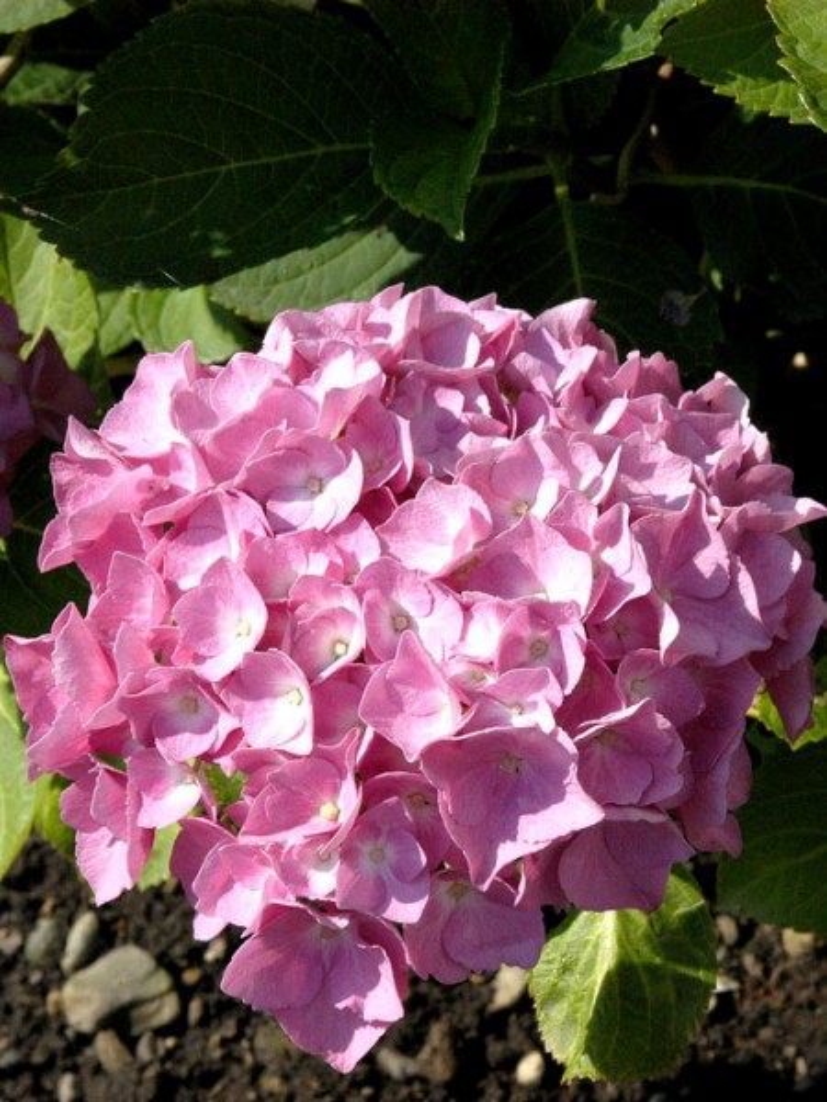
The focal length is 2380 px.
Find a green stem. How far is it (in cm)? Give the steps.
Pixel: (568, 232)
Endpoints: (555, 173), (581, 296)
Span in pixels = sqrt((581 - 555)^2 + (296 - 173)^2) = 126 px
Actual span ≈ 2.8 cm
Distance from the camera = focal length * actual span / span in pixels = 2380 * 2.8 / 126 = 52.9 cm
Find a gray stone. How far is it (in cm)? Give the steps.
Pixel: (120, 992)
Endpoints: (61, 996), (175, 990)
Span in pixels = sqrt((175 - 61)^2 + (996 - 990)^2) = 114 px
Actual span ≈ 3.1 cm
Distance from the camera = focal length * actual span / span in pixels = 2380 * 3.1 / 114 = 64.7 cm
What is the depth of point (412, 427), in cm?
42.6
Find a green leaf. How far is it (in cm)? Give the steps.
Pixel: (611, 278)
Endpoints: (495, 237), (719, 327)
Span in pixels = sqrt((719 - 495)^2 + (327 - 237)^2) = 241 px
Actual span ≈ 5.4 cm
Distance from the camera = focal length * actual span / span in pixels = 2380 * 5.4 / 241 = 53.3 cm
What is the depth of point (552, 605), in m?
0.39
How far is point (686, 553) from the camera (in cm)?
41.2
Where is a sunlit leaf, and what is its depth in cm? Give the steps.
Pixel: (627, 985)
Endpoints: (557, 1060), (704, 900)
Span in pixels = sqrt((704 - 557)^2 + (1060 - 900)^2) = 217 px
Actual span ≈ 4.6 cm
Distance from the camera = focal length * actual span / span in pixels = 2380 * 4.6 / 217 = 50.5 cm
